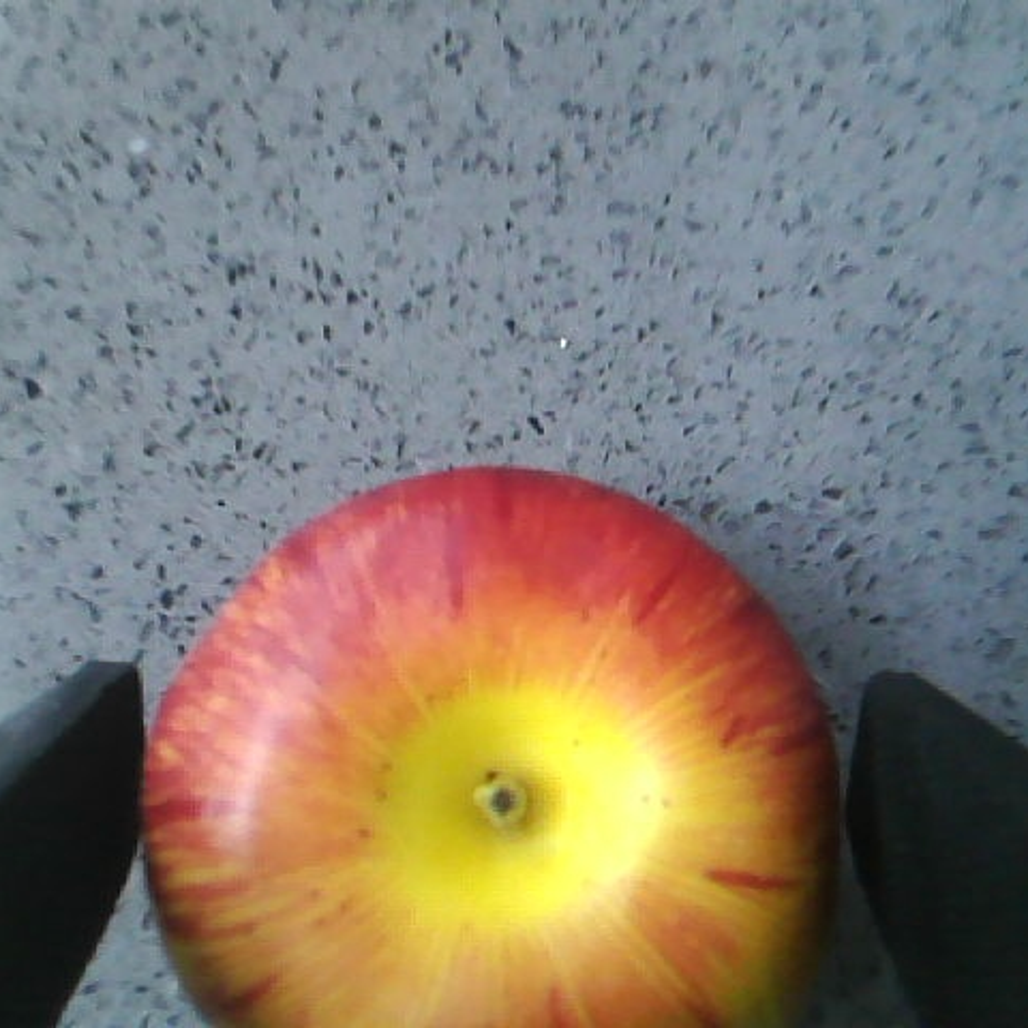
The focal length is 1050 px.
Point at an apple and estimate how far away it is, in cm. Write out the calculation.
Position in the image: (493, 731)
Endpoints: (148, 747), (832, 747)
Size in pixels = 832 − 148 = 684 px
Real size ≈ 6.5 cm
Depth = focal length × real size / size in pixels = 1050 × 6.5 / 684 = 10.0 cm
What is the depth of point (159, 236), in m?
0.173
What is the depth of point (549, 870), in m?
0.093
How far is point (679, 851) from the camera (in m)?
0.093
